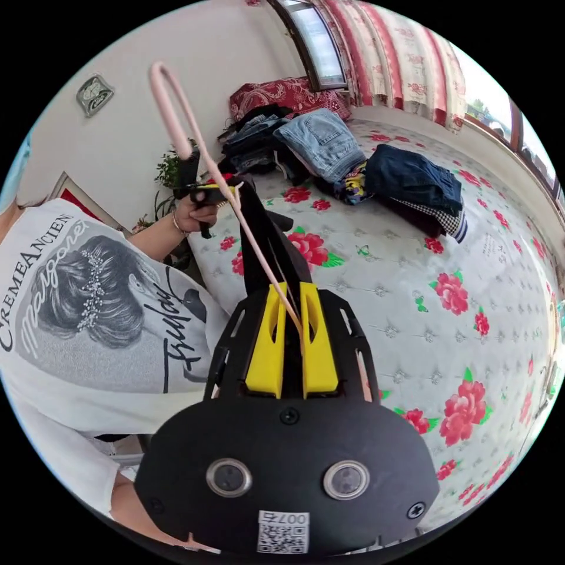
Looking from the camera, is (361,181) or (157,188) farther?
(157,188)

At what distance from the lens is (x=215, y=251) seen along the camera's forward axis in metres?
0.71

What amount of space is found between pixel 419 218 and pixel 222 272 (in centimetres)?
78.9

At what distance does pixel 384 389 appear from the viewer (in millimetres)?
321

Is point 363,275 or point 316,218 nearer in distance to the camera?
point 363,275

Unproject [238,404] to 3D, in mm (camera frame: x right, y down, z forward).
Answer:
(-16, 39, 47)

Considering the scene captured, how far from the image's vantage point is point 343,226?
22.51 inches

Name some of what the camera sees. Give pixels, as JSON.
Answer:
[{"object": "pink hanger", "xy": [211, 166]}]

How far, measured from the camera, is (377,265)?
0.47m

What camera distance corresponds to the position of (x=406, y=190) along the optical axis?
38.4cm

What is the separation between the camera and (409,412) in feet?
0.89

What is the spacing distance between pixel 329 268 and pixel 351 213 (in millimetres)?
275

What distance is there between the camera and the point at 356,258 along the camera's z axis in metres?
0.50

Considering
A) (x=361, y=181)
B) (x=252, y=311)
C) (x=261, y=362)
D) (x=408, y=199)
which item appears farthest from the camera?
(x=361, y=181)

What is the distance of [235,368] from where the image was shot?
0.212 feet

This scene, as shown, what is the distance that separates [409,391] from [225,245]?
844 mm

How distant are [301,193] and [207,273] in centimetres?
58.2

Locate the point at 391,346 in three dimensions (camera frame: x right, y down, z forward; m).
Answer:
(0.278, 0.147, 0.361)
